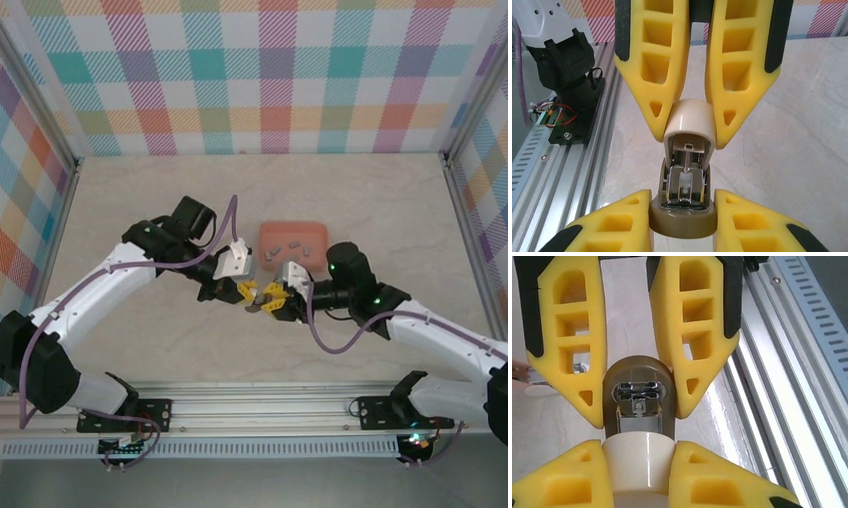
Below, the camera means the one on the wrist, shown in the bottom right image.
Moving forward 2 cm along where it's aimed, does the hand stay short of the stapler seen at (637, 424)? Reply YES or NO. NO
